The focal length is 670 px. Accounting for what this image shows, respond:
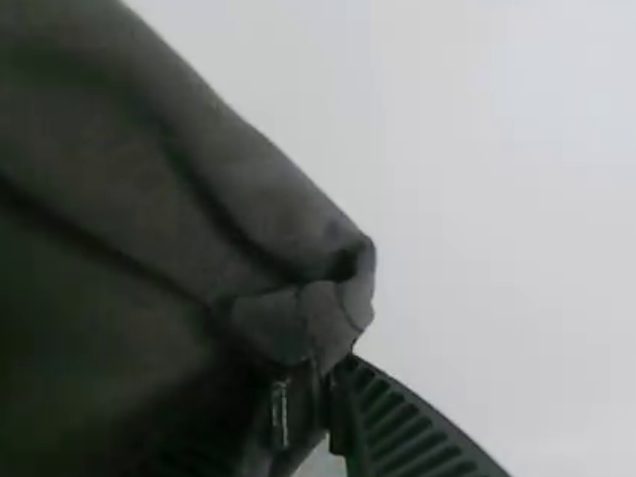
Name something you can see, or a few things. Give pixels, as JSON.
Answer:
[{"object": "shirt", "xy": [48, 176]}]

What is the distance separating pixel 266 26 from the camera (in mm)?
367

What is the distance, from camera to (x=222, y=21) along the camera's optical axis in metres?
0.37

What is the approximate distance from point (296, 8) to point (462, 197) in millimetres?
134

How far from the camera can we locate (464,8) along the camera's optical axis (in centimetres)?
33.9

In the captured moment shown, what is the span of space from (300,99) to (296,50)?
0.03 m

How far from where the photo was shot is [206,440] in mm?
102

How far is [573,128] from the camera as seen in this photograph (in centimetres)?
33.7

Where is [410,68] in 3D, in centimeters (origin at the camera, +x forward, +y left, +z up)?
(35.2, -4.8, 8.9)

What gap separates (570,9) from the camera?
32.6 cm

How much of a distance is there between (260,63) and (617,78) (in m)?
0.19

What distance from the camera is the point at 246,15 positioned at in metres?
0.37

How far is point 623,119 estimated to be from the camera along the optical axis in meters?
0.33

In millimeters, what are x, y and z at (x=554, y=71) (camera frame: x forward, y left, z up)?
(334, -119, 84)
